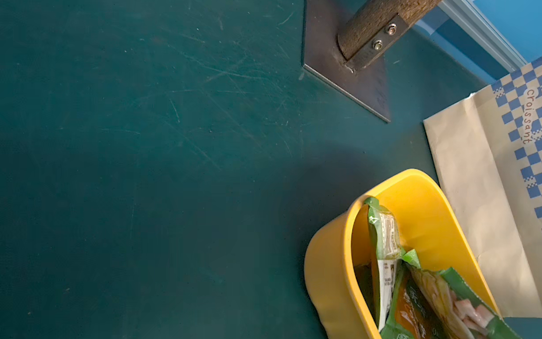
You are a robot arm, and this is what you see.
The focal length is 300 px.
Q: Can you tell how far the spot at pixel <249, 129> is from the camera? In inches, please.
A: Depth: 9.6in.
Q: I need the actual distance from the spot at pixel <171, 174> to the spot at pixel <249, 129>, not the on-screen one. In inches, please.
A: It comes to 2.7in.
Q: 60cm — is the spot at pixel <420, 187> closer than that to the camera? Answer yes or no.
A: Yes.
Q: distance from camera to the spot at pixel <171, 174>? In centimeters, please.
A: Maybe 20.4cm.
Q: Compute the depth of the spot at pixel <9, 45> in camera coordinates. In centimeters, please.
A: Maybe 18.7cm.
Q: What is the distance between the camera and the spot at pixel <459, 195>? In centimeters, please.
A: Approximately 35.7cm.
